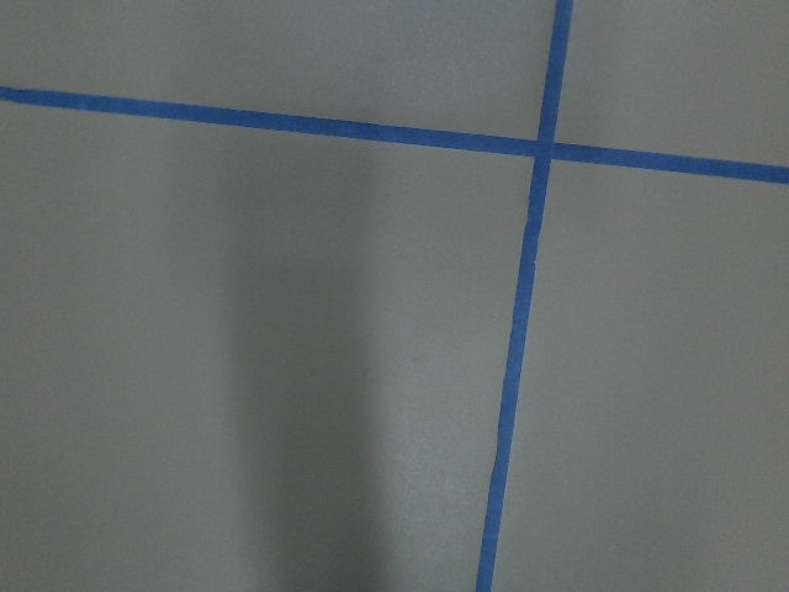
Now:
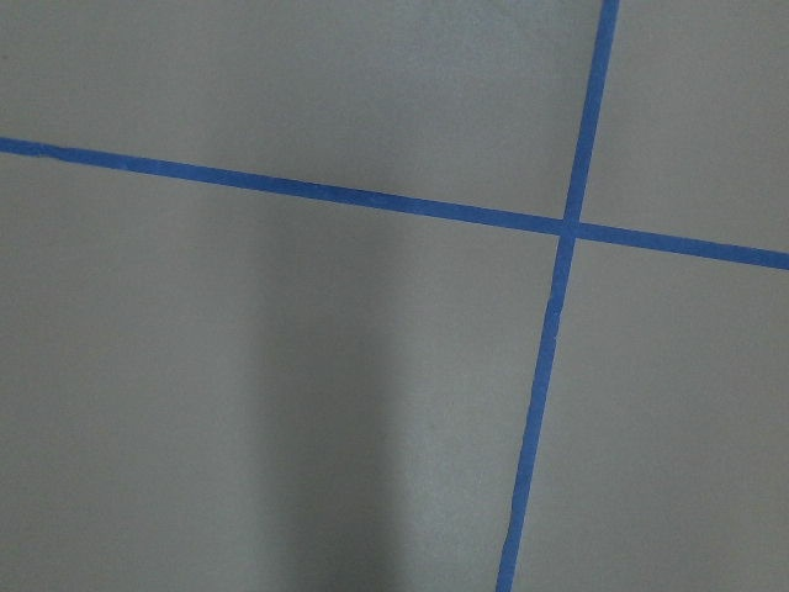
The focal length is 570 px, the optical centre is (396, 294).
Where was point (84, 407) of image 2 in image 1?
[57, 358]
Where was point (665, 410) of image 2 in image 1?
[647, 331]
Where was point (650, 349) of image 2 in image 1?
[631, 270]
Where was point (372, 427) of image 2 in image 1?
[353, 363]
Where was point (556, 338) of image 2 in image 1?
[536, 263]
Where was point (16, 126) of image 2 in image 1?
out of view
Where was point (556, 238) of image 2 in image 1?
[531, 160]
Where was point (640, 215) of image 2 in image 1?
[616, 132]
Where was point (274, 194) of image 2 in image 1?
[240, 127]
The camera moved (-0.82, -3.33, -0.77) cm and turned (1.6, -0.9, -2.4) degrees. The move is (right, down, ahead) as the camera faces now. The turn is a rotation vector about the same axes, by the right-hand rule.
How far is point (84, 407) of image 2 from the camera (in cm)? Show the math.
Same point in image 1: (57, 358)
Lens distortion: small
Corrected for the turn = (57, 358) rotated by (-1.6, 0.9, 2.4) degrees = (65, 359)
Disparity in y = 359 − 407 = -48 px
Pixels from centre = 359 − 294 = 65 px
Depth = (focal length × move down − pixels from centre × move ahead) / disparity = (570 × (-3.33) − 65 × (-0.77)) / (-48) = (-1898.1 − (-50.05)) / (-48) = -1848.05 / (-48) = 38.5 cm
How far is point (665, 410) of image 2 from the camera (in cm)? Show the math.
Same point in image 1: (647, 331)
Lens distortion: small
Corrected for the turn = (647, 331) rotated by (-1.6, 0.9, 2.4) degrees = (656, 358)
Disparity in y = 358 − 410 = -52 px
Pixels from centre = 358 − 294 = 64 px
Depth = (focal length × move down − pixels from centre × move ahead) / disparity = (570 × (-3.33) − 64 × (-0.77)) / (-52) = (-1898.1 − (-49.28)) / (-52) = -1848.82 / (-52) = 35.6 cm
